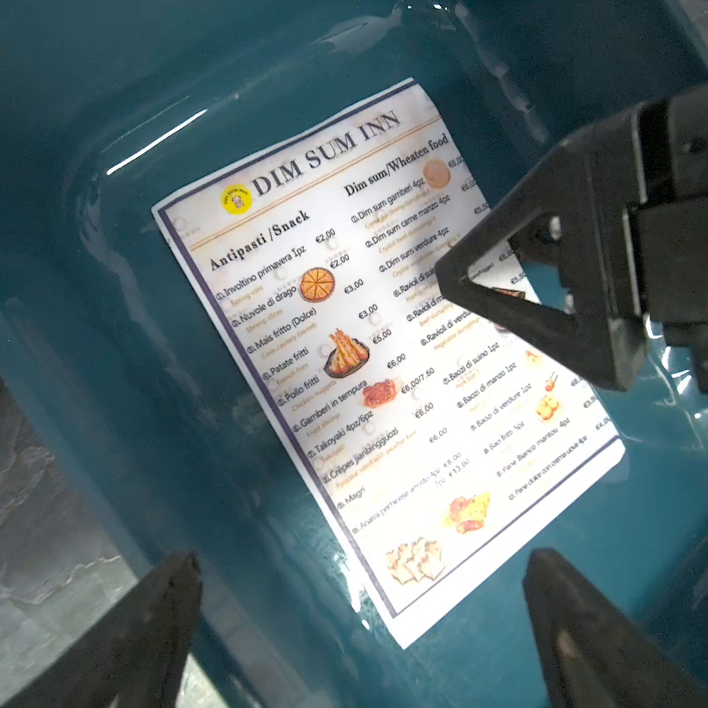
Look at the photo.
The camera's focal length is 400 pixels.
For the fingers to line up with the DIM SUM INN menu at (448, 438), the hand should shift forty-four millimetres right.
